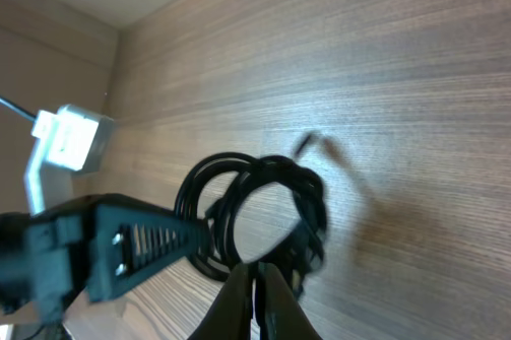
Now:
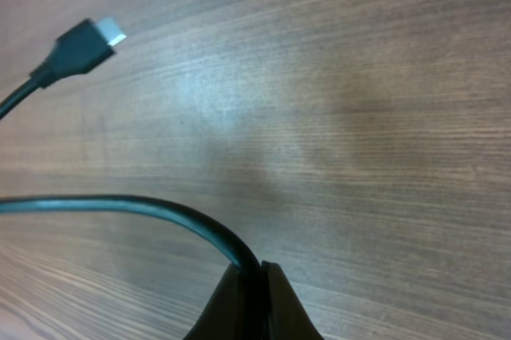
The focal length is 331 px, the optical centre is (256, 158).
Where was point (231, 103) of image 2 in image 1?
[449, 173]
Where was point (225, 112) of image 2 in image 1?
[439, 181]
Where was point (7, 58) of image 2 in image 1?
[195, 88]
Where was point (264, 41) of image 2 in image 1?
[507, 117]
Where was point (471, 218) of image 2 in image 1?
out of view
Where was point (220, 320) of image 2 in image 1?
on the gripper
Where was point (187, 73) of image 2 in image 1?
[396, 134]
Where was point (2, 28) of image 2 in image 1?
[196, 64]
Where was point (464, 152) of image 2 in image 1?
out of view
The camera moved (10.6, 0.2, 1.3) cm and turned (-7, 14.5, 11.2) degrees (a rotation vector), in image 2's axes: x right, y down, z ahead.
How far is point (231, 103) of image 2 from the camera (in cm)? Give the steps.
In image 1: (449, 173)
Lens distortion: small
Without the rotation = (449, 173) rotated by (7, -14.5, -11.2) degrees = (346, 107)
Parallax in x = 346 - 231 = 115 px
Pixels from centre = 346 - 256 = 90 px
Depth = (focal length * move right - pixels from centre * move ahead) / parallax = (331 * 10.6 - 90 * 1.3) / 115 = (3508.6 - 117) / 115 = 3391.6 / 115 = 29.5 cm
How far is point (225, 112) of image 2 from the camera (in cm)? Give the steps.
In image 1: (439, 181)
Lens distortion: small
Without the rotation = (439, 181) rotated by (7, -14.5, -11.2) degrees = (339, 115)
Parallax in x = 339 - 225 = 114 px
Pixels from centre = 339 - 256 = 83 px
Depth = (focal length * move right - pixels from centre * move ahead) / parallax = (331 * 10.6 - 83 * 1.3) / 114 = (3508.6 - 107.9) / 114 = 3400.7 / 114 = 29.8 cm
